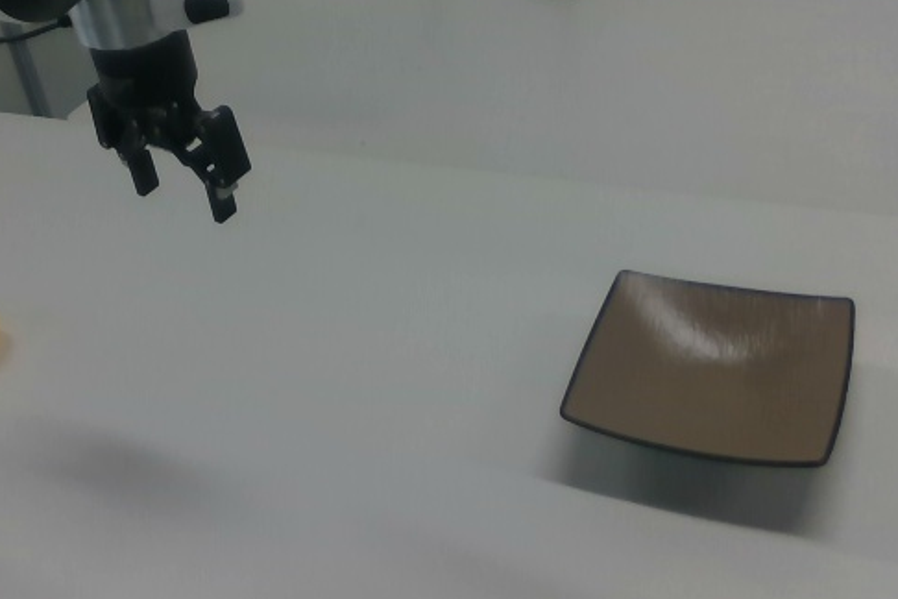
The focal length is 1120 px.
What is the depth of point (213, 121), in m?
0.850
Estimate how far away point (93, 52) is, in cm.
84.6
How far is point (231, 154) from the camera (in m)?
0.881
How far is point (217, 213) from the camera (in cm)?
90.8
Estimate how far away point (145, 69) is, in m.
0.833
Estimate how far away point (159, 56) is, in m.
0.833
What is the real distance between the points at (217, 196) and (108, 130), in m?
0.117
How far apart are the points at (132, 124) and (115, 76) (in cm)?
6.3
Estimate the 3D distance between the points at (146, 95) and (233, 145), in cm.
7.7
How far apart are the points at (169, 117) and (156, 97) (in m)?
0.029
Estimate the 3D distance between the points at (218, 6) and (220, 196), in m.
0.159
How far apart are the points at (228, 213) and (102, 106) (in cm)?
13.8
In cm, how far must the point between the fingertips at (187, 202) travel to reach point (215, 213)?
4.9
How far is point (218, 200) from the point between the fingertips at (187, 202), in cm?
5.5
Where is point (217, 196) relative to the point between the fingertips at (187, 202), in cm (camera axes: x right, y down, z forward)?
3.0, -0.4, -4.7
